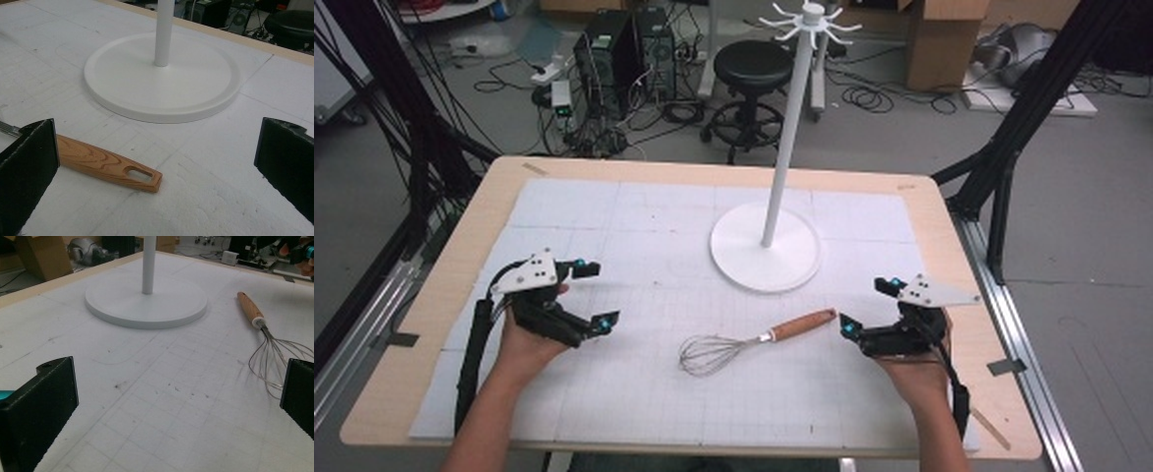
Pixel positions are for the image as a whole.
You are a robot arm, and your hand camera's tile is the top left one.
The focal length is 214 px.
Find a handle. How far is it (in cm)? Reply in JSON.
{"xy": [107, 164], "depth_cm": 16.6}
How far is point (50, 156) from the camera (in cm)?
8.2
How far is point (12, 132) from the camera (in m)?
0.21
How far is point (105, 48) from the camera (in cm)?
32.7
